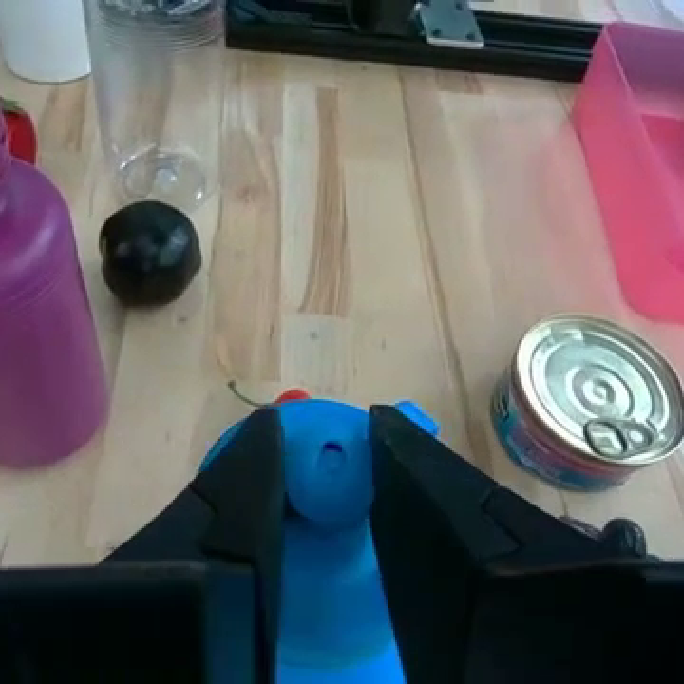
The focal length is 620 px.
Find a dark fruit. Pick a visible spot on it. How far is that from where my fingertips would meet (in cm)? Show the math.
Where the fingertips would meet: pixel (336, 443), depth ≈ 10.9 cm
Dark fruit: pixel (151, 251), depth ≈ 32.7 cm
Forward = object depth − fingertip depth = 32.7 − 10.9 = 21.8 cm
Right of the fingertips ≈ -7.7 cm
Down from the fingertips ≈ -6.4 cm
Total distance = √(forward² + right² + down²) = √(21.8² + (-7.7)² + (-6.4)²) = 24.0 cm
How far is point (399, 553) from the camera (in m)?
0.083
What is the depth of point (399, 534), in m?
0.082
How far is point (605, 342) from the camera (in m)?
0.318
